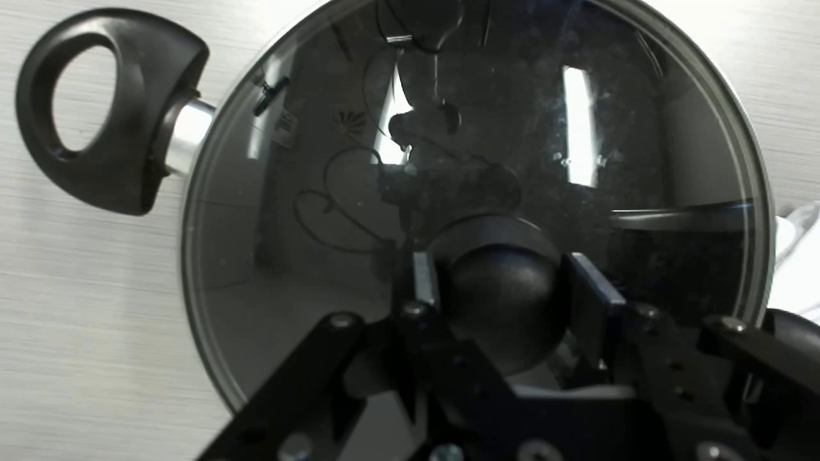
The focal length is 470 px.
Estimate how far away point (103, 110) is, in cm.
28.6
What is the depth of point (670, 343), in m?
0.107
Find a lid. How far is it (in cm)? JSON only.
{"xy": [419, 116], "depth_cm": 19.5}
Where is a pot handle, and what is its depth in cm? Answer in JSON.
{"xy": [109, 173], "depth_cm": 19.0}
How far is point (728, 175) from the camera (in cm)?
19.6
